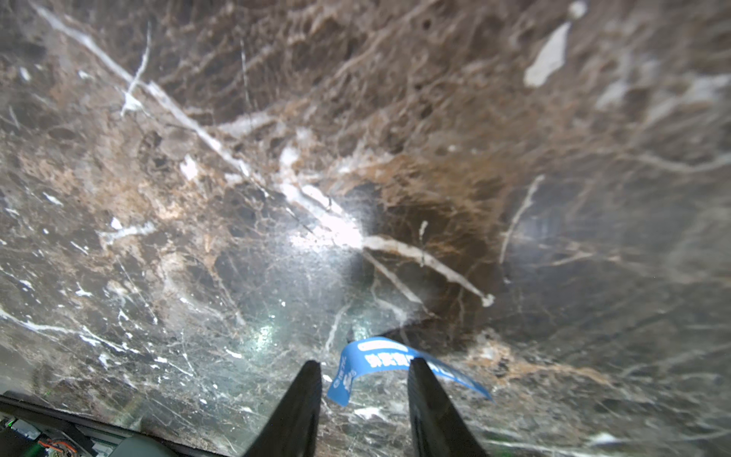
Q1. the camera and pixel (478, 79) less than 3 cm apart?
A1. No

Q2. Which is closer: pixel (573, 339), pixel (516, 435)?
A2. Pixel (573, 339)

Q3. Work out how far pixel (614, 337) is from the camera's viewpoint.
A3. Roughly 8.3 cm

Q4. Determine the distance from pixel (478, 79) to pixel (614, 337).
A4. Roughly 8.9 cm

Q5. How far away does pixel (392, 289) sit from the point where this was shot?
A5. Roughly 9.7 cm

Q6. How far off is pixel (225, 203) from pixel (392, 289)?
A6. Roughly 7.1 cm

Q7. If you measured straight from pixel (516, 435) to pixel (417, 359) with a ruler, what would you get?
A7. Roughly 7.5 cm

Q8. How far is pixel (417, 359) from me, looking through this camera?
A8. Roughly 9.1 cm

